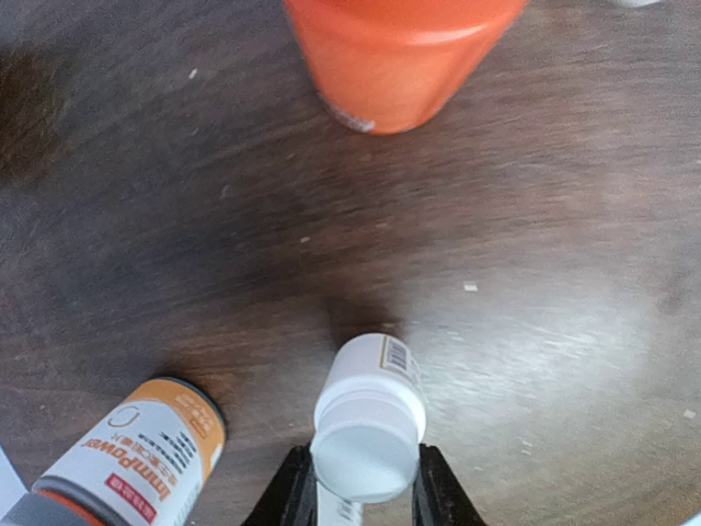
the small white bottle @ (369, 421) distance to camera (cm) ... 8.4
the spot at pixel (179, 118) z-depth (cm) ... 13.9
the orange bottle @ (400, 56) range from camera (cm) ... 6.1
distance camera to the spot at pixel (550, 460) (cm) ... 16.9
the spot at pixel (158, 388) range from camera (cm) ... 14.5
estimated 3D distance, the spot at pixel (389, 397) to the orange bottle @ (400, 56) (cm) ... 8.2
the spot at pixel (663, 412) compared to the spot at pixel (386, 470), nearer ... spot at pixel (386, 470)
